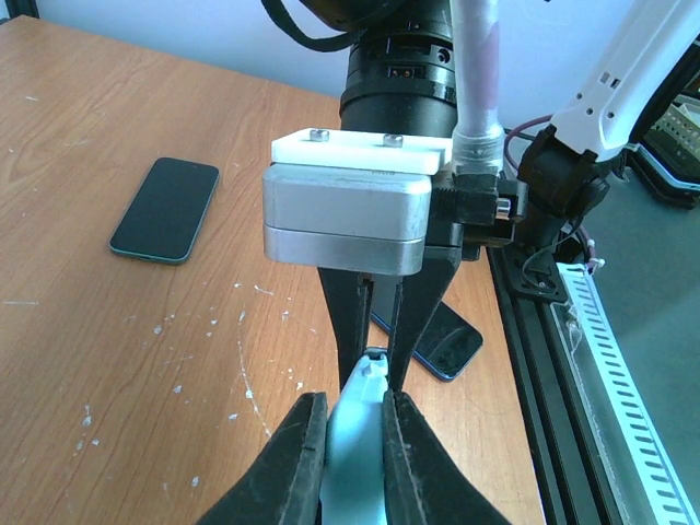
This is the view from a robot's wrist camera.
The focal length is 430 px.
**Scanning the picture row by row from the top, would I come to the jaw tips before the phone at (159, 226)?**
no

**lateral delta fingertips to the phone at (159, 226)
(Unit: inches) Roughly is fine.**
left: 7

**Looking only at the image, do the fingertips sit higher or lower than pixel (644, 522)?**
higher

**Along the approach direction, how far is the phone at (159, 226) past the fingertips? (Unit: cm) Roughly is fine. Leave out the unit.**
31

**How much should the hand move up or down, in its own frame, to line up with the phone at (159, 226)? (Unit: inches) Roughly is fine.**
down: 3

